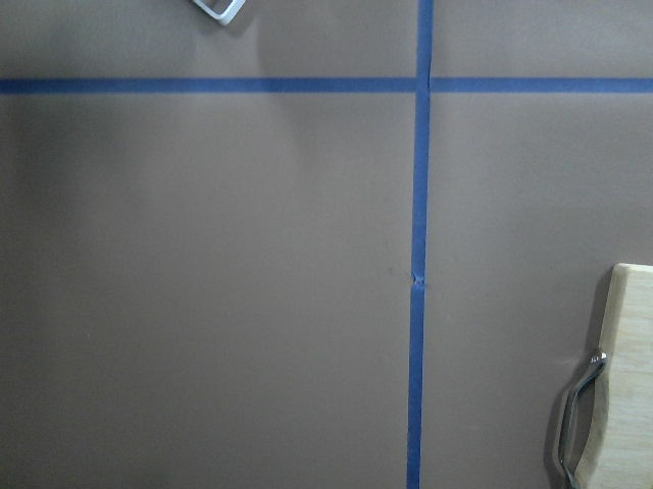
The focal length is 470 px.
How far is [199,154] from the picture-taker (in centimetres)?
32.7

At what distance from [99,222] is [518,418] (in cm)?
33.5

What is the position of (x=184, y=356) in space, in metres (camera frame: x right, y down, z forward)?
(-0.104, 0.080, 0.347)

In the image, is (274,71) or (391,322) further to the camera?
(391,322)

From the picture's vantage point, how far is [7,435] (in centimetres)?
35.6

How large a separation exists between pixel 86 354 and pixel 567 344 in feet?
1.149

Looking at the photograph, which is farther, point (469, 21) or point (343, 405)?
point (343, 405)

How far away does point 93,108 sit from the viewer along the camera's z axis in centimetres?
32.4

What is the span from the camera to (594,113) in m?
0.321

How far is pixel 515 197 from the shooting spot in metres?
0.329

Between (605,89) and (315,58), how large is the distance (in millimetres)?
196

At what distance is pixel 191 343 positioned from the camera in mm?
345

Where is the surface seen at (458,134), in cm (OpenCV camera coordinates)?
(9.0, -7.7, 32.4)

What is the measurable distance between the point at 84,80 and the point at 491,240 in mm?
301

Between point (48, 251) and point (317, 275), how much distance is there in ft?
0.631

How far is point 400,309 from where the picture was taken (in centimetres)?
34.0

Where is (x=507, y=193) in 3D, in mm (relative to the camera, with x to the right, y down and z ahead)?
(125, -38, 329)

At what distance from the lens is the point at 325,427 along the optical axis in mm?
353

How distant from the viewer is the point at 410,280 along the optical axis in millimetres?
338

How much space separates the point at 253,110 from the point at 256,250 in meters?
0.096

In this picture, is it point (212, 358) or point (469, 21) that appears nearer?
point (469, 21)
